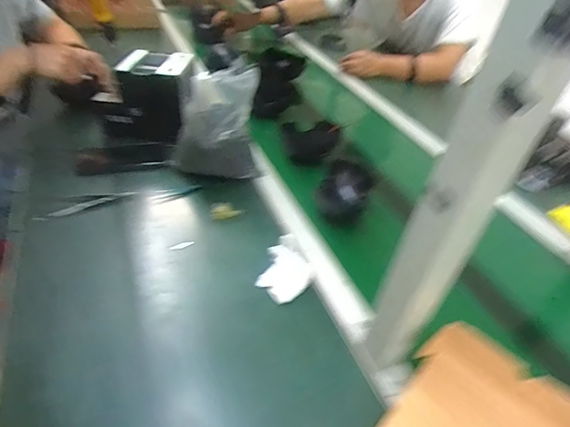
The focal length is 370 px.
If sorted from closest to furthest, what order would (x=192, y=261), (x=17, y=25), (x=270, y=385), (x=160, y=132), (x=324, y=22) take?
(x=270, y=385), (x=192, y=261), (x=160, y=132), (x=17, y=25), (x=324, y=22)

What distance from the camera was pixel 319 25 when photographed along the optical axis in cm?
151.8

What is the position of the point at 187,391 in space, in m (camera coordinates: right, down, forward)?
(-0.109, 0.199, 0.419)

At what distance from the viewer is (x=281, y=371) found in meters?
0.449

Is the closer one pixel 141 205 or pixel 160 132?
pixel 141 205

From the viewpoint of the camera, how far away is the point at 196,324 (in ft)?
1.581

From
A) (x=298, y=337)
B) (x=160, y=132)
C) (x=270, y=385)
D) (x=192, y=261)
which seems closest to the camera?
(x=270, y=385)

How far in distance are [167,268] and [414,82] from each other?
106.2 centimetres

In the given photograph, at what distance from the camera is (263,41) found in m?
1.469

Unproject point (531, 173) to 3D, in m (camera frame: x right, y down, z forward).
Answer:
(0.538, -0.088, 0.816)

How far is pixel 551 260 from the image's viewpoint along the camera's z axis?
28.60 inches

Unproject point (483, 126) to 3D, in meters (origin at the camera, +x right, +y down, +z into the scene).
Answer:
(0.134, -0.059, 0.252)

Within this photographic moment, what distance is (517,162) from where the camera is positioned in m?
0.274

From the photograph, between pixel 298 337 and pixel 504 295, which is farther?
pixel 504 295

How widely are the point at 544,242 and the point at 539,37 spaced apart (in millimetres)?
599

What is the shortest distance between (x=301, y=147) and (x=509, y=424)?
0.604m

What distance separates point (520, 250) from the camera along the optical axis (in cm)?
75.0

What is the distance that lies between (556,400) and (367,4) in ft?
4.487

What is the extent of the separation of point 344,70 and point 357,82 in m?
0.080

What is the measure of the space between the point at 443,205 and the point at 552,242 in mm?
527

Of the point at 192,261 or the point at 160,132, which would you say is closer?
the point at 192,261

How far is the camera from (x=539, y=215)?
2.373 feet

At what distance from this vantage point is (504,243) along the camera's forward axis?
76.0cm
